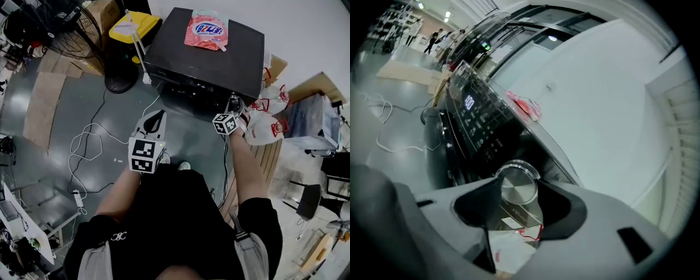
- What's the depth of the lit control panel at column 476, row 123 in this frame (millimetres)? No need to be exact.
- Around 141 mm
- Camera-to-spot at column 523, row 130 range (millimetres)? No need to be exact.
- Around 107 mm
- From this vantage point, how far off is the spot at column 562, row 149 (millimetres)? No need to be exact.
- Around 759 mm
- Distance of the spot at column 577, row 106 from the lens (millimetres)? No need to be exact.
- Around 691 mm
- Which one's nearer, the spot at column 549, row 179 or the spot at column 562, row 110?
- The spot at column 549, row 179
- Distance of the spot at column 570, row 76 from camera < 1700 mm?
- Yes
